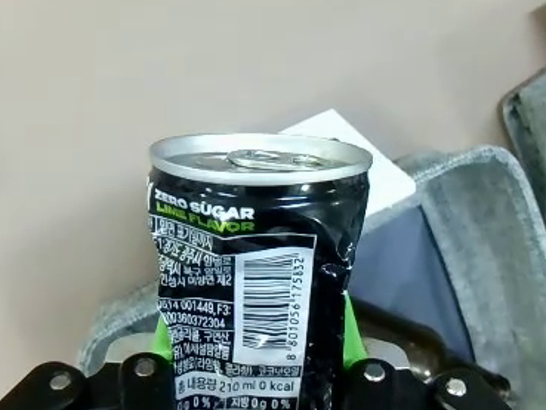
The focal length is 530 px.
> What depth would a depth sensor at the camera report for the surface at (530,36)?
roughly 370mm
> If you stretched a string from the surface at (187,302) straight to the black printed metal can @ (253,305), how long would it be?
roughly 15mm
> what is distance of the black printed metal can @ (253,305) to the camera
roughly 114mm
